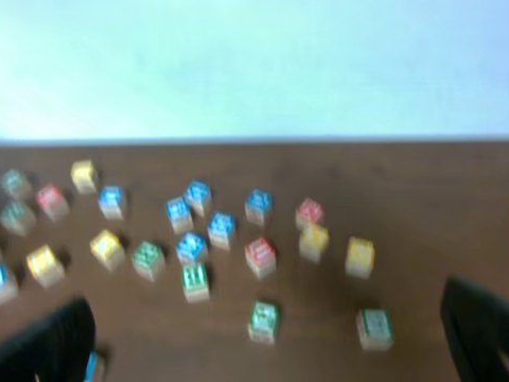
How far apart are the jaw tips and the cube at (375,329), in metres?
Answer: The fingertips are 0.344 m from the cube at (375,329).
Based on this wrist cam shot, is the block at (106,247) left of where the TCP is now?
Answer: Yes.
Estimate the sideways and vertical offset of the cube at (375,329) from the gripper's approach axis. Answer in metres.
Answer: To center the cube at (375,329) on the tool axis, the gripper moves 0.134 m to the right and 0.233 m down.
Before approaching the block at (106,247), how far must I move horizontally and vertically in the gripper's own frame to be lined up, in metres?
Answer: The in-plane displacement from the gripper axis to the block at (106,247) amounts to 0.204 m to the left and 0.194 m down.
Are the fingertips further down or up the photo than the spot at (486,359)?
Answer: In the photo, the fingertips appear further up.
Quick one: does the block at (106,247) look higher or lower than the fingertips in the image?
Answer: The block at (106,247) is higher in the image.
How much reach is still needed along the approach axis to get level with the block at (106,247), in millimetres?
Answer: 318 mm in the pointing direction.
